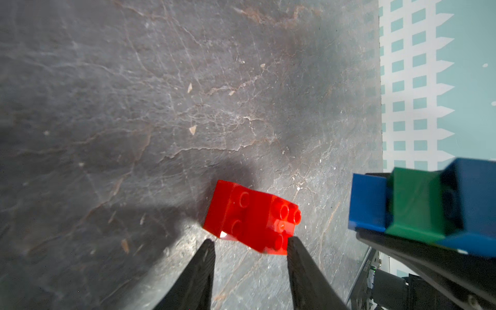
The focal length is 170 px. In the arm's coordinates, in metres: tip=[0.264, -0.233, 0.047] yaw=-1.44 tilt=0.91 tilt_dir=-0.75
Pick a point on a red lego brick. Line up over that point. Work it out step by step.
Red lego brick: at (250, 216)
Going straight down, the gripper lands at: (232, 240)
Error right in the picture ≈ 0.011 m
Error up in the picture ≈ 0.012 m
Picture right, in the arm's axes = (cos(yaw), sin(yaw)) = (cos(-1.44), sin(-1.44)) = (0.130, -0.991)
Picture up, in the arm's axes = (-sin(yaw), cos(yaw)) = (0.991, 0.130)
Move = error right × picture right + error up × picture up = 0.011 × (0.130, -0.991) + 0.012 × (0.991, 0.130) = (0.013, -0.009) m
Target = tip + move = (0.264, -0.233) + (0.013, -0.009) = (0.277, -0.242) m
Length of the move = √(0.013² + (-0.009)²) = 0.016 m
Lined up before moving (within 0.02 m)? 0.016 < 0.02, so yes
